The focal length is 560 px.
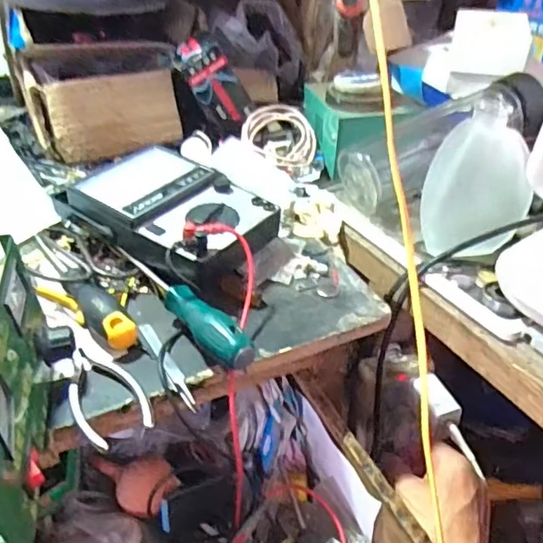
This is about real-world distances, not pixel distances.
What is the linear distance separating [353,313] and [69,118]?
1.234 ft

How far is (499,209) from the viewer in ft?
1.55

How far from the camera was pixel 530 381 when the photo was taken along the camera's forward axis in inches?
15.35

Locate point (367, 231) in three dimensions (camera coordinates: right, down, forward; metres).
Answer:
(0.094, -0.039, 0.546)

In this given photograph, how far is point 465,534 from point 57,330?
13.32 inches

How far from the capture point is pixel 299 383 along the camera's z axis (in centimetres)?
49.4

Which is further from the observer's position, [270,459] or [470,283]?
[270,459]

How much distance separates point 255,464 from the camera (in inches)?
20.96

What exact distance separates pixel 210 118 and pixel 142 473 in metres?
0.39

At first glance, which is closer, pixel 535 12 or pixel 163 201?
pixel 163 201

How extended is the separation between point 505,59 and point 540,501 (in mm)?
522

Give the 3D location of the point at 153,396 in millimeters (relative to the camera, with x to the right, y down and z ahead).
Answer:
(-81, 85, 380)

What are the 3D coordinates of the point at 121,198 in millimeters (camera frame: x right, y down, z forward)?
(-128, -62, 476)

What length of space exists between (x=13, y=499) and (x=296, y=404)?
265mm

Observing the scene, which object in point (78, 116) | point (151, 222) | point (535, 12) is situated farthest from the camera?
point (535, 12)

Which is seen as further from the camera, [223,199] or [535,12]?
[535,12]

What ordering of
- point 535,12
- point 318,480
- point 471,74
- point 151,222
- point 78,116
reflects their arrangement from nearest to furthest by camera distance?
1. point 151,222
2. point 318,480
3. point 78,116
4. point 471,74
5. point 535,12

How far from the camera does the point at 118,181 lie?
501 mm

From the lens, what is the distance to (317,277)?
492 mm

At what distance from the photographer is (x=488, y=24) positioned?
26.09 inches

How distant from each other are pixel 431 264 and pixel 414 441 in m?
0.17

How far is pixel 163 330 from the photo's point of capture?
17.28 inches

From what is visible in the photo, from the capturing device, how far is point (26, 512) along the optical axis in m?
0.30
